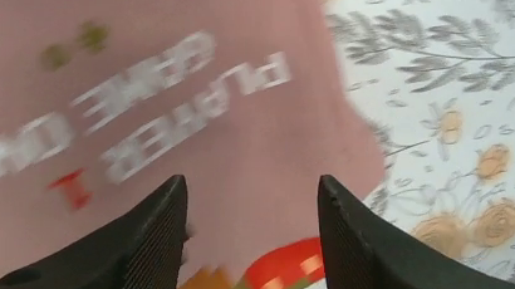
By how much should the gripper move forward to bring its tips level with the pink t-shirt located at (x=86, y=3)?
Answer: 5.1 cm
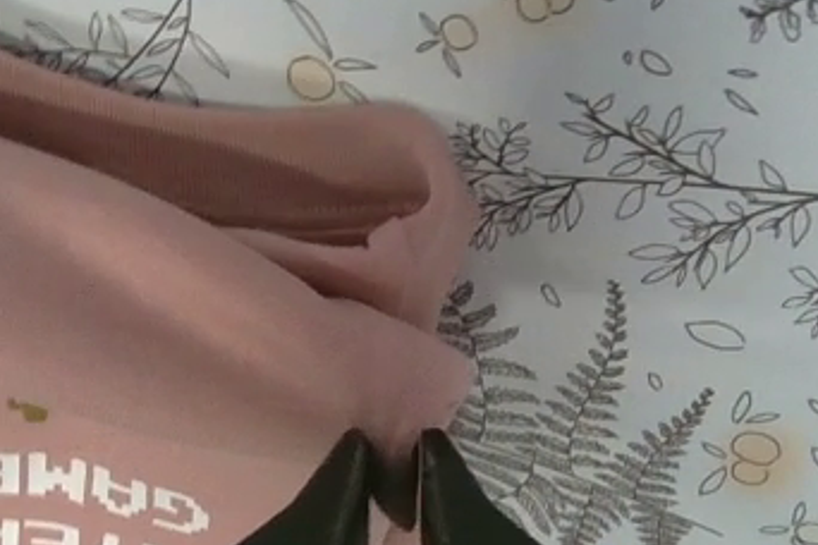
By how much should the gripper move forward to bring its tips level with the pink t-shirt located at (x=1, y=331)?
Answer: 2.0 cm
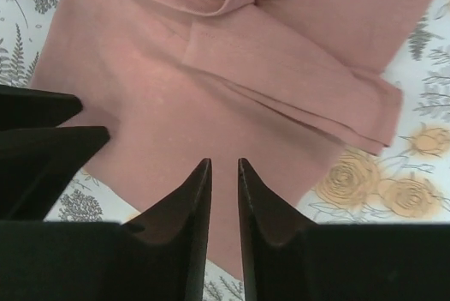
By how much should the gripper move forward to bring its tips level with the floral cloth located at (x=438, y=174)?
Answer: 2.6 cm
